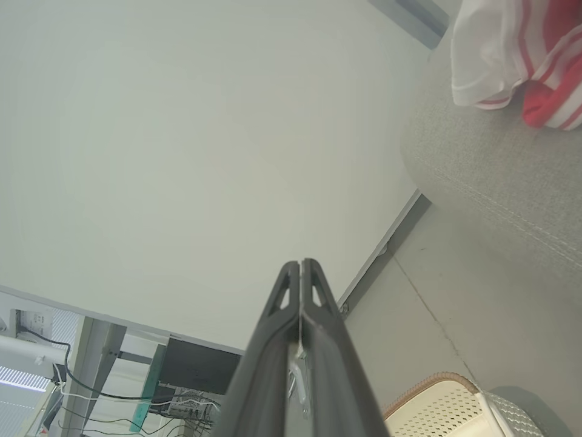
Question: Is the spot at pixel <54, 421> or is the spot at pixel <411, 25> the farther one from the camera?
Answer: spot at pixel <54, 421>

Question: Range to the spot at pixel <518, 391>? Use cm. Leave out the unit.
Answer: 43.6

Question: Camera distance of the spot at pixel <0, 151>? Use cm. Leave out the unit.
Answer: 63.6

